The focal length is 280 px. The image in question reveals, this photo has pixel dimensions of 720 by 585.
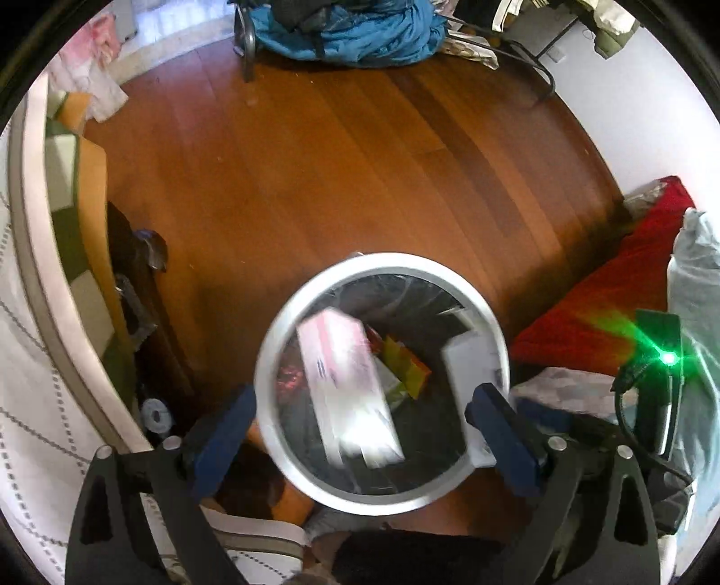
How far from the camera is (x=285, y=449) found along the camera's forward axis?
0.671 ft

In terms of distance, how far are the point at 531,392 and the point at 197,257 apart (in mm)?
594

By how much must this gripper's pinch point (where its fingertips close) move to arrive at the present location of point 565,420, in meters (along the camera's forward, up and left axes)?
(0.027, -0.054, -0.157)

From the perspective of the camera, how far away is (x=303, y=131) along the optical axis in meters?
0.535

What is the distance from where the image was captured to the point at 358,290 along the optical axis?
281 mm

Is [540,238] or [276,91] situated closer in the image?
[276,91]

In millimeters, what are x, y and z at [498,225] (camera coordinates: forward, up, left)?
(635, 208, -353)

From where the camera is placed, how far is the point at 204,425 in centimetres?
7.5

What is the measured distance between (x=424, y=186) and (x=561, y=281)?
51.5cm

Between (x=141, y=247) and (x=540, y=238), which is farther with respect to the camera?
(x=540, y=238)

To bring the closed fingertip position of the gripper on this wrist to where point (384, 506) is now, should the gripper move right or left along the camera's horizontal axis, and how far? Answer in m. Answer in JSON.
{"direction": "right", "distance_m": 0.021}

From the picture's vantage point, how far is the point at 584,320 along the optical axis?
393 mm

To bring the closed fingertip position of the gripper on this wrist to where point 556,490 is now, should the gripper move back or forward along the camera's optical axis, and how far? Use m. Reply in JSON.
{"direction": "back", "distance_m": 0.086}

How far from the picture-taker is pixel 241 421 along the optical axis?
0.308ft

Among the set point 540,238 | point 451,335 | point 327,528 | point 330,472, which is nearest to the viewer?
point 330,472

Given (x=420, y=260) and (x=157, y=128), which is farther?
(x=157, y=128)

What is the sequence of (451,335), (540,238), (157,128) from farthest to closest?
1. (540,238)
2. (157,128)
3. (451,335)

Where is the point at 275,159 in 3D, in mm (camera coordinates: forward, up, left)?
(511, 312, 185)

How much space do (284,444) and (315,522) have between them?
0.342 meters

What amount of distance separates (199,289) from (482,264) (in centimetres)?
60.7

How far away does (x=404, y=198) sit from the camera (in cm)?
57.2

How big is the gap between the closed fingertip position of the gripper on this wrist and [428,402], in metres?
0.264

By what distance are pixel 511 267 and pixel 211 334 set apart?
0.692 metres

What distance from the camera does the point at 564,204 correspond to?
0.754 metres

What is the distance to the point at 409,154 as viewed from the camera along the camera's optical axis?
1.952ft

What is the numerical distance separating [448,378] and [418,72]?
939mm

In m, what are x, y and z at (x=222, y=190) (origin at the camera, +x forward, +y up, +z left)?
(0.476, 0.235, 0.285)
